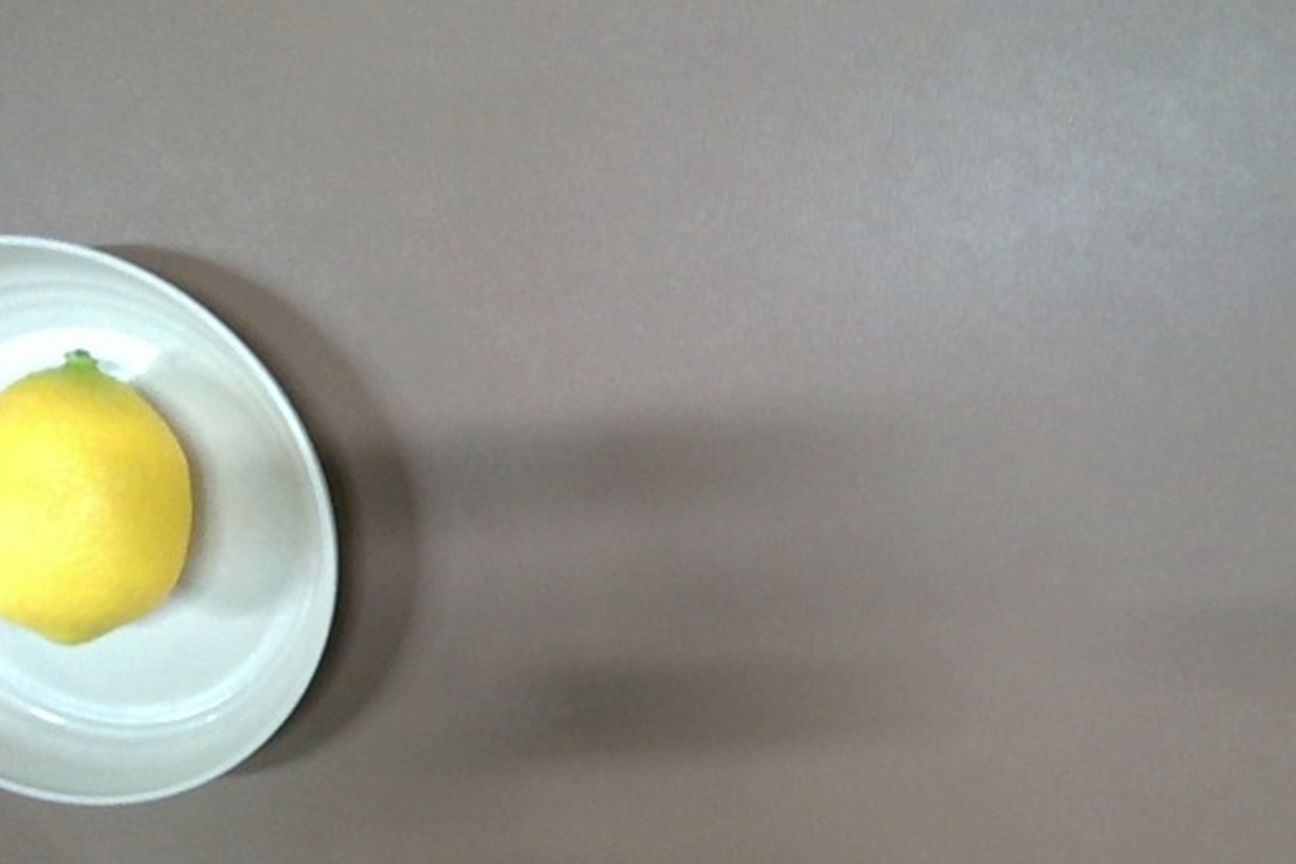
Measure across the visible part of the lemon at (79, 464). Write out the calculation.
Actual span ≈ 9.6 cm
Endpoints: (79, 352), (79, 642)
Span in the image = 642 − 352 = 290 px
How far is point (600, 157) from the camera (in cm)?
31.8
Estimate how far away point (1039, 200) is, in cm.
31.4
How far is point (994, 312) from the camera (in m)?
0.322
